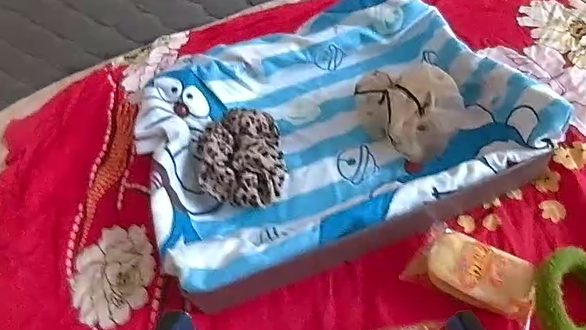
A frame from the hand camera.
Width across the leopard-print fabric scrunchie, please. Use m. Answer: 0.071 m
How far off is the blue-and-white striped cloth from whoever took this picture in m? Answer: 0.340 m
